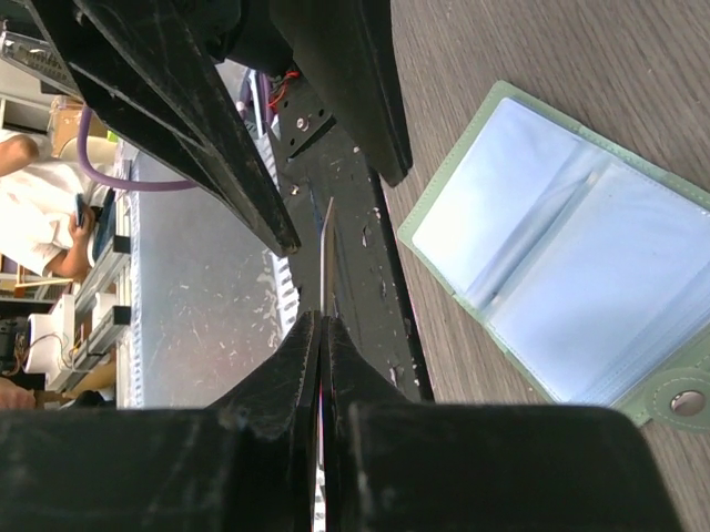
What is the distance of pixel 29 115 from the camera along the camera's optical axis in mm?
3540

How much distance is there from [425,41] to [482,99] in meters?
0.068

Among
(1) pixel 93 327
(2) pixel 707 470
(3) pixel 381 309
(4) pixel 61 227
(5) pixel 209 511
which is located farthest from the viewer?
(4) pixel 61 227

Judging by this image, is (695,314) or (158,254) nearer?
(695,314)

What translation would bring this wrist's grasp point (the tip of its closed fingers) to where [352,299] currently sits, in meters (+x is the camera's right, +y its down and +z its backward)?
(0.009, 0.006, -0.183)

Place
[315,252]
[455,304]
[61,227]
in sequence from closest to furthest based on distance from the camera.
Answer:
[455,304], [315,252], [61,227]

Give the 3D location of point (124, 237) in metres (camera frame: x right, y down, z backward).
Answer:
(-0.362, -0.044, -0.732)

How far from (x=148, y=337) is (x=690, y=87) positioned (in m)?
0.618

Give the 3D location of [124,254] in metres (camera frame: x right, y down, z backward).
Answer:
(-0.358, -0.018, -0.724)

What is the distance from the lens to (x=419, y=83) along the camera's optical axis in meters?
0.308

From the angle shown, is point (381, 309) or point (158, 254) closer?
point (381, 309)

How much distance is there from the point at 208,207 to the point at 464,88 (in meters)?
0.337

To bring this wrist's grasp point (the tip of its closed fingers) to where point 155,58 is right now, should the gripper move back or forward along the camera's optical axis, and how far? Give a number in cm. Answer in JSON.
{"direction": "back", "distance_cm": 4.6}

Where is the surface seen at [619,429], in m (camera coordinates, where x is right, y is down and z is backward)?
(0.018, 0.011, -0.034)

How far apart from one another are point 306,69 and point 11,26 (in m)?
0.644

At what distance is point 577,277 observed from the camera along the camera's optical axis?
0.214 meters

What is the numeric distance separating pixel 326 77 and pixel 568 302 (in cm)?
14.3

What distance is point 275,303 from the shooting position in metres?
0.399

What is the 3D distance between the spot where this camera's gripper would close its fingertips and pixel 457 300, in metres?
0.132

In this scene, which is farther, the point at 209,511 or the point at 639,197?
the point at 639,197

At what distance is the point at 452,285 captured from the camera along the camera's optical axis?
0.264m

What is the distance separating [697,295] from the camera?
0.181 m

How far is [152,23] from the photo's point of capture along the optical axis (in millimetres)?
100

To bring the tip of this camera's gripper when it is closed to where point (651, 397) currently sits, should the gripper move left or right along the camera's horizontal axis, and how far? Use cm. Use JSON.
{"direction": "right", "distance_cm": 10.7}

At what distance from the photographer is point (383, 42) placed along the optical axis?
0.432ft

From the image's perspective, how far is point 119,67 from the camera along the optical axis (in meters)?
0.128
